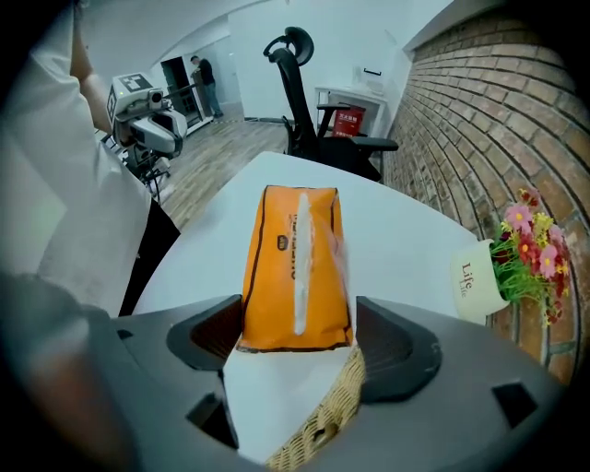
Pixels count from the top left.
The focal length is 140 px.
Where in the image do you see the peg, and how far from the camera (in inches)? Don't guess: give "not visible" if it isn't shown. not visible
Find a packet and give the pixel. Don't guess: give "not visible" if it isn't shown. 297,264
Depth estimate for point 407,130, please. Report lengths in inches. 31
